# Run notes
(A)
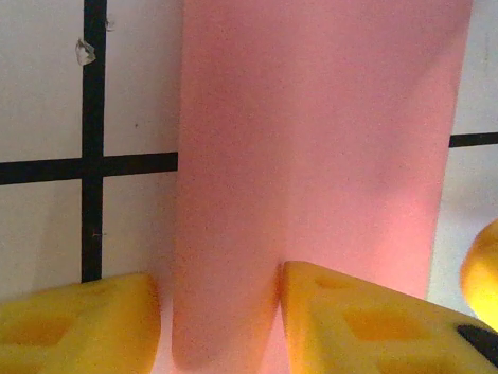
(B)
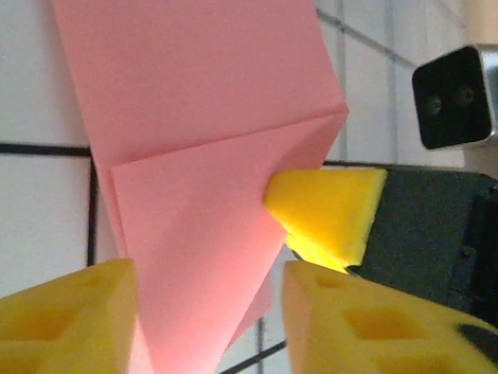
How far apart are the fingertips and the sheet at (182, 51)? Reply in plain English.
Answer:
Around 9.4 cm, I'd say.
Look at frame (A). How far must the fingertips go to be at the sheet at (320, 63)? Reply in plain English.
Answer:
roughly 5.3 cm
